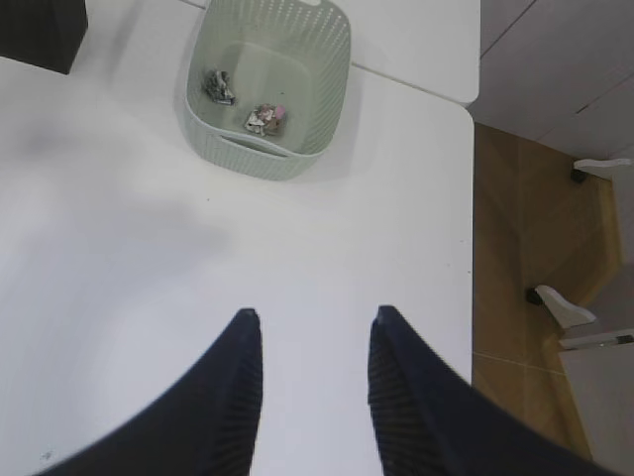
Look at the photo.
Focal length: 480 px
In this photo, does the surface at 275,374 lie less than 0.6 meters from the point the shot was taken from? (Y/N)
Y
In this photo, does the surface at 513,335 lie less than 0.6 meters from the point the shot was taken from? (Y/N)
N
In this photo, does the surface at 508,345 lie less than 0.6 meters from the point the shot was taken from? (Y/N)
N
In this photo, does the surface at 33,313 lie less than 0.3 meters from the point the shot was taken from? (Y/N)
N
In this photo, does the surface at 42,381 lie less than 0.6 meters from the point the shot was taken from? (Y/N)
Y
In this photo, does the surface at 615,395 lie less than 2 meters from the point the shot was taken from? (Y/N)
Y
